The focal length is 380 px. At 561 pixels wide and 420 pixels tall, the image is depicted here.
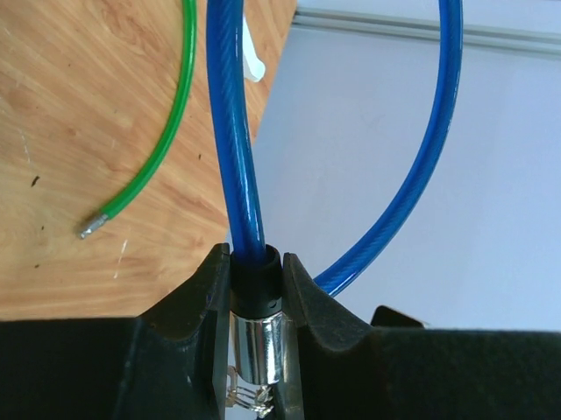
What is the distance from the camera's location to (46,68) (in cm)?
25.5

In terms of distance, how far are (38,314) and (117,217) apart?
0.113m

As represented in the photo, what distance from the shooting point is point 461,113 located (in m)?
0.726

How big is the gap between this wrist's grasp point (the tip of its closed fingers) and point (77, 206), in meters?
0.234

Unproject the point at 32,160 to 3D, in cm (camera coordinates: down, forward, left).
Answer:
(-3.6, 26.1, 17.8)

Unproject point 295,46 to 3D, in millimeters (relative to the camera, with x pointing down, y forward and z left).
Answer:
(-349, 813, -32)

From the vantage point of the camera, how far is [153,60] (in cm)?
36.6

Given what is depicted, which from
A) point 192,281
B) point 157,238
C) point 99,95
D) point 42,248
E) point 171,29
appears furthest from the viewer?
point 157,238

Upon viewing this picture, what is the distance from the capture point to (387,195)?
2.373ft

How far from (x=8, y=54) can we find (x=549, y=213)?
0.776 metres

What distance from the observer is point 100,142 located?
1.057 ft

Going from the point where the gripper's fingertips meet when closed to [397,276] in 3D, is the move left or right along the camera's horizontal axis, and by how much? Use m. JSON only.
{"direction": "right", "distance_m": 0.219}

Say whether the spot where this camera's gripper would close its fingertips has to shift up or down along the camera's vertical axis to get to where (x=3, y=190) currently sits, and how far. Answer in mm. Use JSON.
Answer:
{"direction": "up", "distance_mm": 33}

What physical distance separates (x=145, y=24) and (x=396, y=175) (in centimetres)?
52.6

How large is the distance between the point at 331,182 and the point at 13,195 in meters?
0.572

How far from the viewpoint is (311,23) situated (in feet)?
2.637

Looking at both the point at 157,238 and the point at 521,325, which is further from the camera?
the point at 521,325

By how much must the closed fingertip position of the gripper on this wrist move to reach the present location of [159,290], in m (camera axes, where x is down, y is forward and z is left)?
(0.087, 0.342, 0.151)

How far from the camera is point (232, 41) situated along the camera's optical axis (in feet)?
0.379

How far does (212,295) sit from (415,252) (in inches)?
25.89

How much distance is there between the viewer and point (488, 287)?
664mm

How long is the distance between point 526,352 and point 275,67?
739mm

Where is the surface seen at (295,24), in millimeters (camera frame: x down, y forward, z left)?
(-400, 816, -32)

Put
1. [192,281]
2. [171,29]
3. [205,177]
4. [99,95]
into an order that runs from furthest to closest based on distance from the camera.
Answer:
1. [205,177]
2. [171,29]
3. [99,95]
4. [192,281]

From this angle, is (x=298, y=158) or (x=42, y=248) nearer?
(x=42, y=248)

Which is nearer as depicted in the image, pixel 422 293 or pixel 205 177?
pixel 205 177

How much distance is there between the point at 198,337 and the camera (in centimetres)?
6.4
